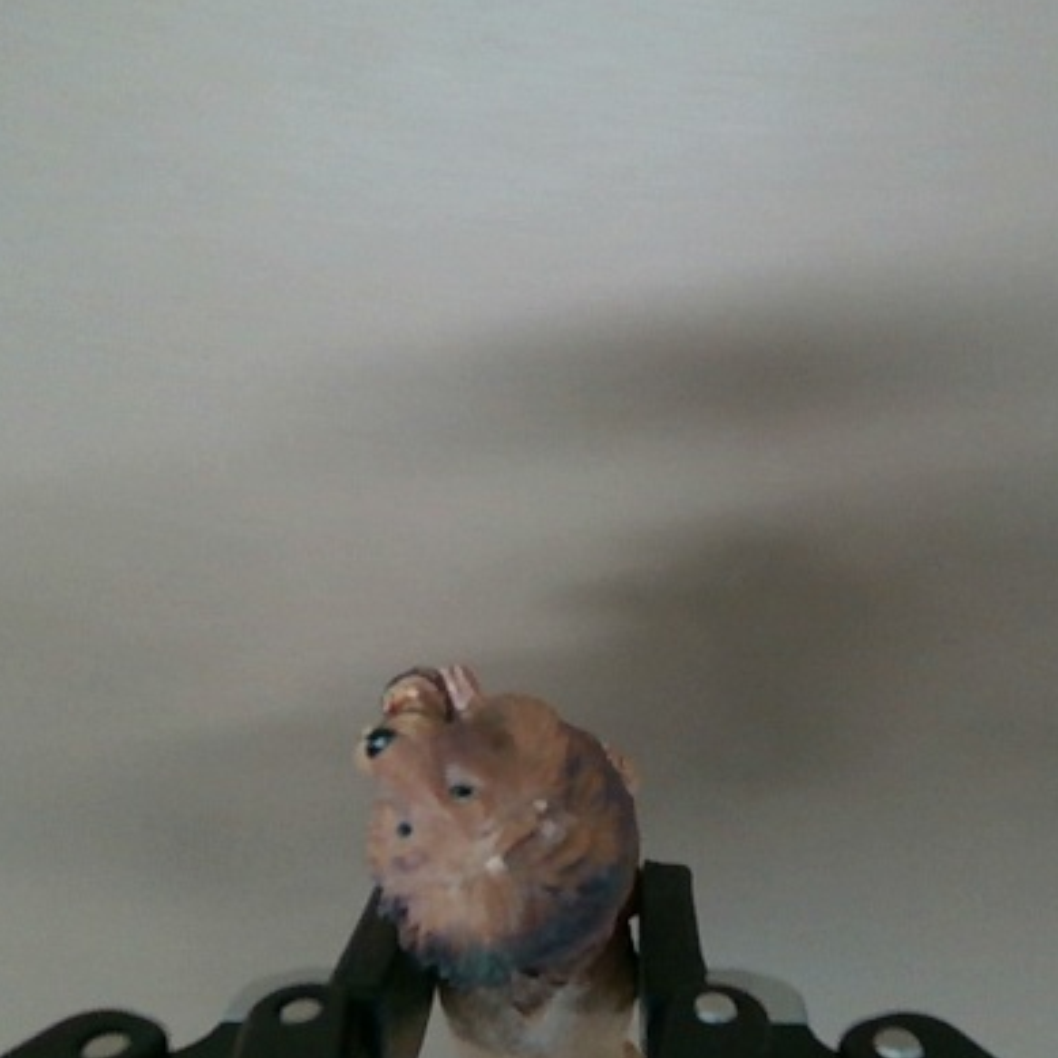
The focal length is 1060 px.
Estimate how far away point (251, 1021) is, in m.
0.115
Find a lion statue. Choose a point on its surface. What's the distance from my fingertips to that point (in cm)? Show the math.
Where the fingertips would meet: pixel (532, 927), depth: about 16.4 cm
Lion statue: pixel (504, 858), depth: about 12.1 cm
Ahead = object depth - fingertip depth = 12.1 - 16.4 = -4.3 cm
Right of the fingertips: about -0.1 cm
Down from the fingertips: about -2.4 cm
Straight-line distance = sqrt(ahead^2 + right^2 + down^2) = sqrt((-4.3)^2 + (-0.1)^2 + (-2.4)^2) = 4.9 cm
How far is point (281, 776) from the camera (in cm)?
29.3
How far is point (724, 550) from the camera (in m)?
0.265
